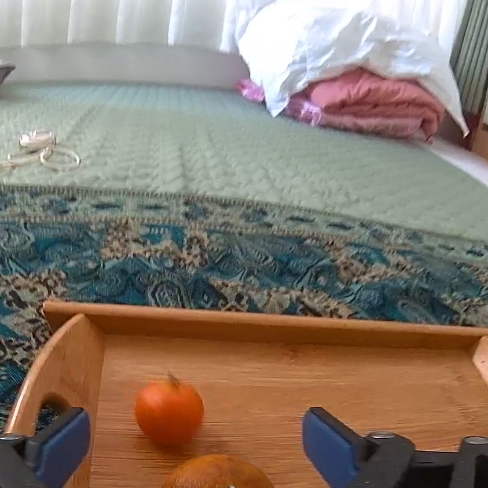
Input: is the tangerine narrow enough for a gripper opening of 8 cm?
Output: Yes.
Input: Hey, the place where the tangerine at column 168, row 411 is: how would the tray at column 260, row 323 have to move to get there, in the camera's left/right, up/down and forward/back? A rough figure will do.
Output: 6 cm left, 4 cm down, 8 cm back.
